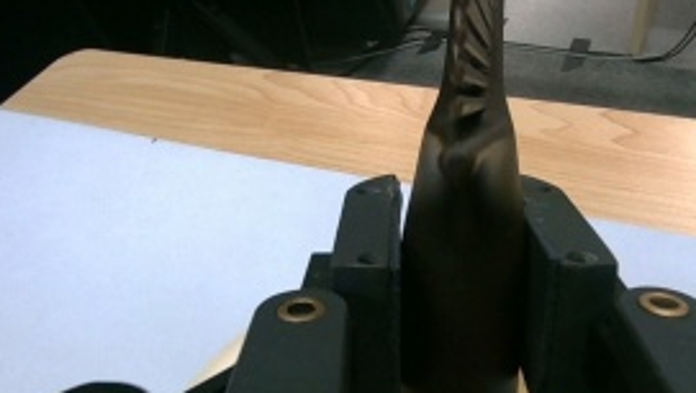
Operator: For this image, determine the depth of the rod @ <458, 301>.
Robot: The depth is 8.5 cm.
Operator: Looking at this photo, what's the depth of pixel <281, 39>?
Robot: Roughly 138.8 cm.
Operator: What is the distance between the camera and pixel <227, 332>?
Robot: Pixel <227, 332> sits about 24.4 cm away.
Operator: Compute the depth of pixel <658, 104> in camera coordinates.
Robot: I'd estimate 122.3 cm.
Operator: How much further away from here is pixel <245, 152> than pixel <196, 306>?
Robot: Pixel <245, 152> is farther by 10.2 cm.
Operator: Work out how far pixel <419, 78> is from the camera's viewpoint.
Robot: The depth is 144.1 cm.
